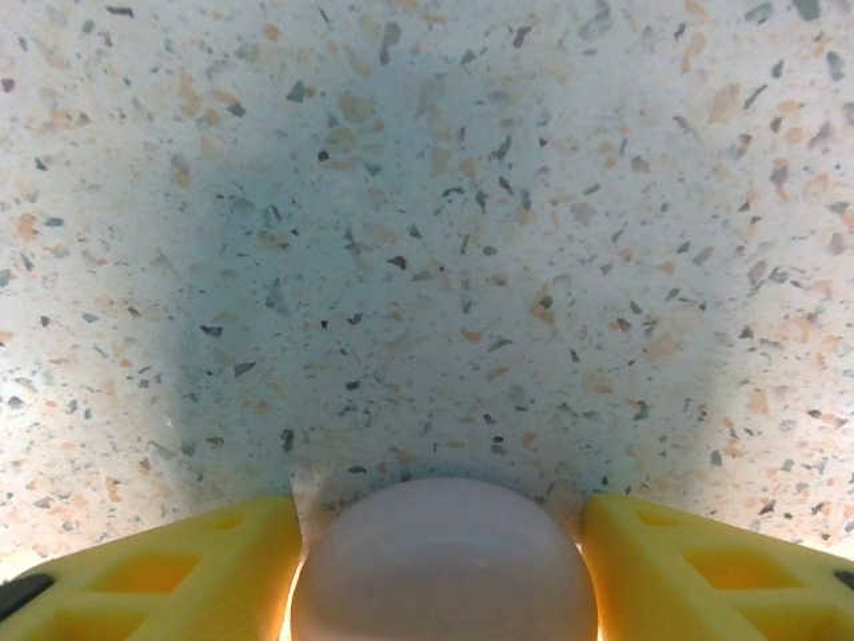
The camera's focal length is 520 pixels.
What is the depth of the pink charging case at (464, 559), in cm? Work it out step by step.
Physical span ≈ 4.2 cm
Edge pixels: (307, 559), (581, 559)
Span in the image = 581 - 307 = 274 px
Depth = focal length * physical span / span in the image = 520 * 4.2 / 274 = 8.0 cm
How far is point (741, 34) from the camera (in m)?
0.07
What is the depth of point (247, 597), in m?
0.07
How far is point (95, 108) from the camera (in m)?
0.07
